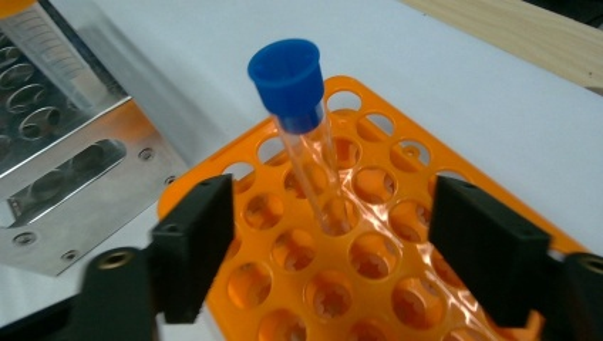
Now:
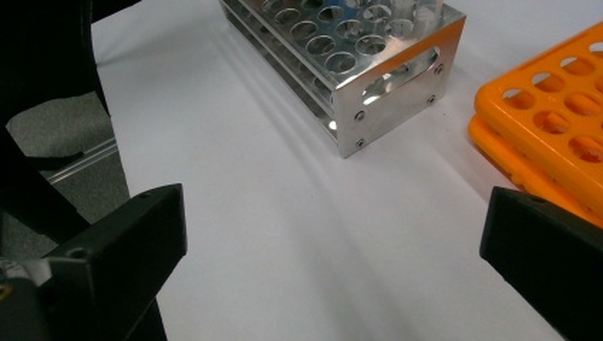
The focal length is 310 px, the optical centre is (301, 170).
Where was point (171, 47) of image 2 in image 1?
out of view
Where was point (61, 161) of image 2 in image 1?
out of view
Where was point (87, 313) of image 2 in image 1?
on the gripper
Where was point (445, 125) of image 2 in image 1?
hidden
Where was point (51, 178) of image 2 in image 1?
out of view
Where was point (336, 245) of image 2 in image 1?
out of view
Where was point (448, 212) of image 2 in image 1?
out of view
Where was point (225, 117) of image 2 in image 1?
out of view
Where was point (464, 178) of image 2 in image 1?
hidden
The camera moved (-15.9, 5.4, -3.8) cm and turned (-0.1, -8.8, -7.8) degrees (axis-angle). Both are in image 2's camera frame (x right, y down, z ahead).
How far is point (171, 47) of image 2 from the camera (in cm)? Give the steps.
In image 1: out of view, so can't triangulate
Estimated depth ≈ 37.0 cm
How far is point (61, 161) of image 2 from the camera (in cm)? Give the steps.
In image 1: out of view, so can't triangulate
Estimated depth ≈ 120.6 cm
